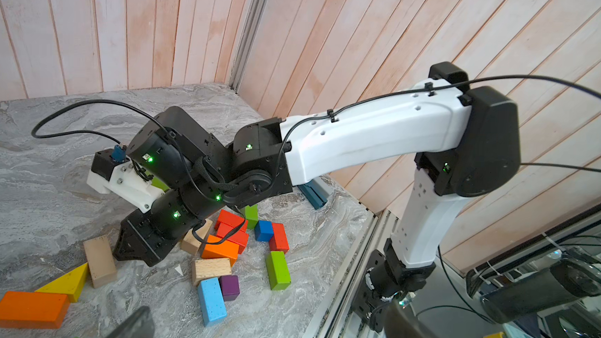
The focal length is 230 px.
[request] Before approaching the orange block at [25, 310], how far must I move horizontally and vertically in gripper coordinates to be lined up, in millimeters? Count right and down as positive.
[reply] [-278, 156]
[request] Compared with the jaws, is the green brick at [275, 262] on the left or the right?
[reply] right
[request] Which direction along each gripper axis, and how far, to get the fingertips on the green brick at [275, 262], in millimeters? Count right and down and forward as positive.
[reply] [14, 235, 259]
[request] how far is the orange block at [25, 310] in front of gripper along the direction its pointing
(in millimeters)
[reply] 112
